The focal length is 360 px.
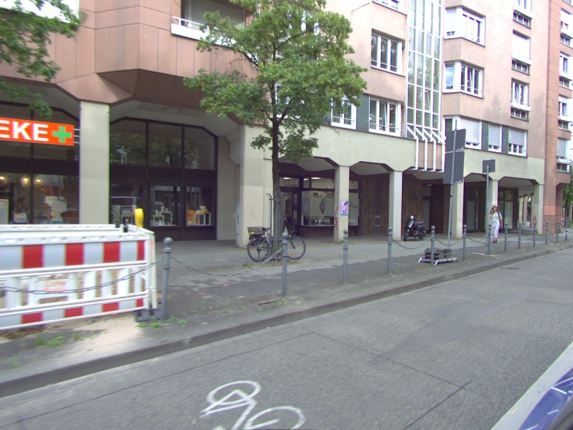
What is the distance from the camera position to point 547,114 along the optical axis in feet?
74.2

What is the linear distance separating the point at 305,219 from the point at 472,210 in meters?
11.5

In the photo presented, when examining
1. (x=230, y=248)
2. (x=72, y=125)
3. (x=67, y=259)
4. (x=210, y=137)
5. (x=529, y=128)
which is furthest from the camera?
(x=529, y=128)

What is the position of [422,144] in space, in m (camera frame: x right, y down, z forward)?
(6.40, -3.18, 16.94)

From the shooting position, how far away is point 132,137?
17145mm

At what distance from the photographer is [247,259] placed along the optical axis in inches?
382

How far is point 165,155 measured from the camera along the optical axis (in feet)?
68.2

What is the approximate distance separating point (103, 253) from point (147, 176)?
9598mm

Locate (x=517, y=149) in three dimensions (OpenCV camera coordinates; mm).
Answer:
(13624, -3704, 21325)

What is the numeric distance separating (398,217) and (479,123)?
25.8 feet

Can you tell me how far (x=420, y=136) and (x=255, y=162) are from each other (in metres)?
8.63

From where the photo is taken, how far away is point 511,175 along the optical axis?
21.6 metres

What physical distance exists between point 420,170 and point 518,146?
6945 mm

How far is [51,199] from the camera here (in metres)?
12.2

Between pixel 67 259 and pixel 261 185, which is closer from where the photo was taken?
pixel 67 259

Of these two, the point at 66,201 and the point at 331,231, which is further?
the point at 331,231

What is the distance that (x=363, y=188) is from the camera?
18.4 m

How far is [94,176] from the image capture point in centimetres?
987

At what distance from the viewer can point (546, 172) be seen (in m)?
22.7

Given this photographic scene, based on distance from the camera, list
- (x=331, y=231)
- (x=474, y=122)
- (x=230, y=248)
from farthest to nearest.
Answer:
(x=474, y=122) → (x=331, y=231) → (x=230, y=248)

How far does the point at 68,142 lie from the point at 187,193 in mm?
5322

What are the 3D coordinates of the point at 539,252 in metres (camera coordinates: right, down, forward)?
(9.29, 1.33, 13.35)

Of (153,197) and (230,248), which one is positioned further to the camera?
(153,197)
